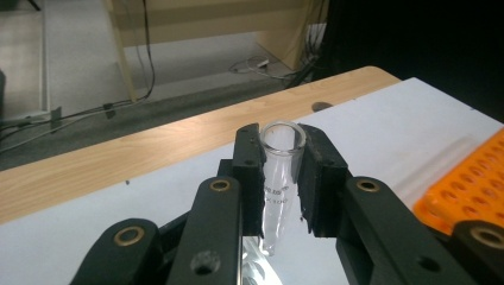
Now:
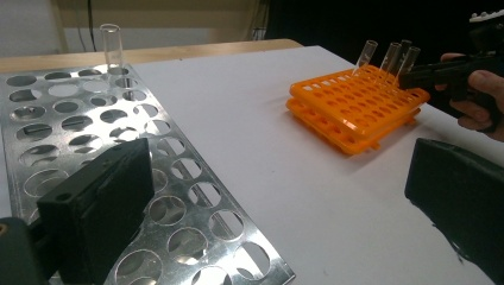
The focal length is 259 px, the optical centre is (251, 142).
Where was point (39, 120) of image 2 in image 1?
out of view
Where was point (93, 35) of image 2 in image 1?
[150, 52]
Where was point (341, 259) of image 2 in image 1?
out of view
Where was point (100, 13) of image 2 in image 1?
[156, 30]
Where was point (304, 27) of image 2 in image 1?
[371, 27]
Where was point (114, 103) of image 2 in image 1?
out of view
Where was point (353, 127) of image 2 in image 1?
out of view
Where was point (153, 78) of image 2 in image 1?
hidden
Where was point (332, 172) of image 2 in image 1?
out of view
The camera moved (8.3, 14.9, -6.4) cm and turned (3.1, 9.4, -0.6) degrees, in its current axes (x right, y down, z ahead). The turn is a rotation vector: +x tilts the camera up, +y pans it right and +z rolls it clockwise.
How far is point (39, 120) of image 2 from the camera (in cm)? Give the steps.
In image 1: out of view, so can't triangulate
Depth by eye ~ 17.3 cm
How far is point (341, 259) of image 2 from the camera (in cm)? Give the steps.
In image 1: out of view, so can't triangulate
Depth by eye ~ 22.1 cm
